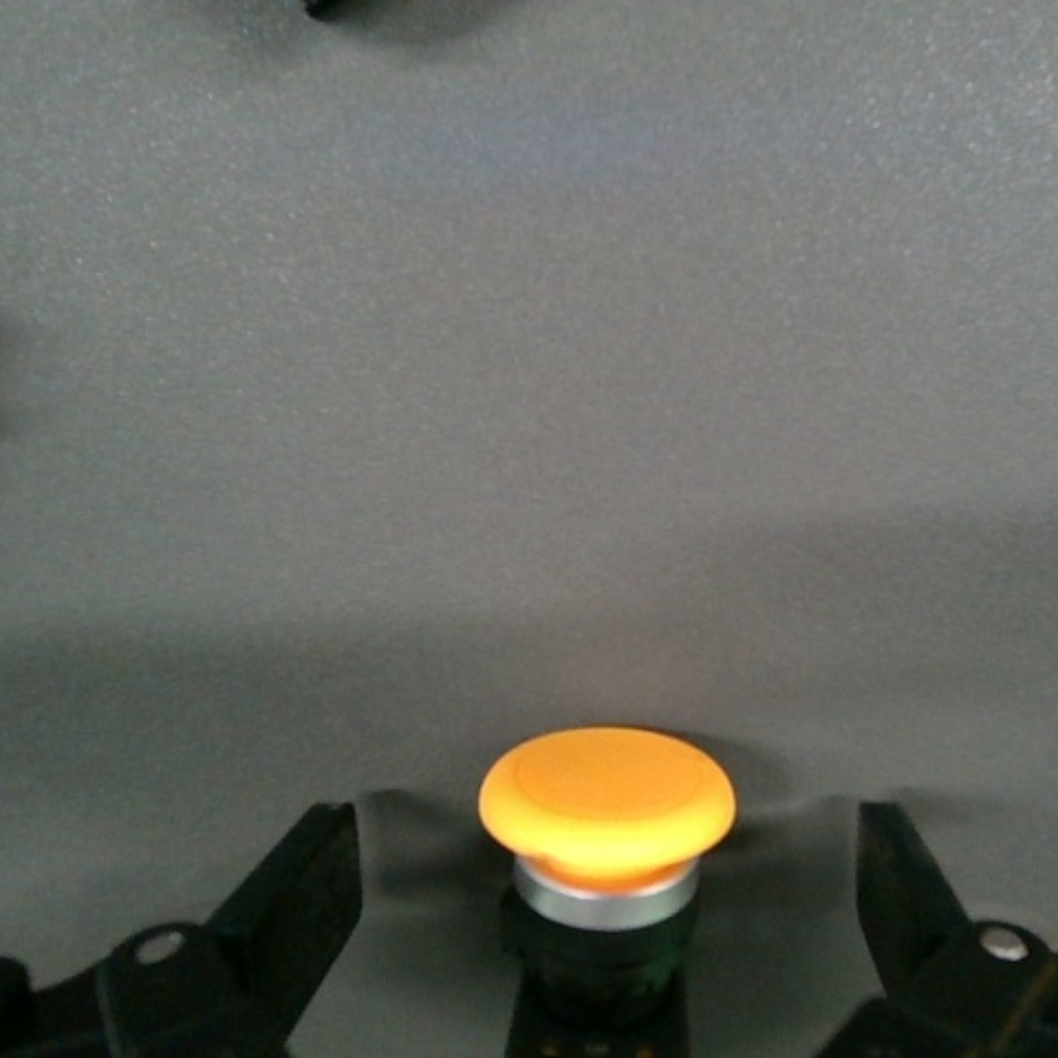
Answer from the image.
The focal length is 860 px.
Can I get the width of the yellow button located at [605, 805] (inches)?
1.6 inches.
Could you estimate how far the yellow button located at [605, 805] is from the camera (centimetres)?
13.1 centimetres.
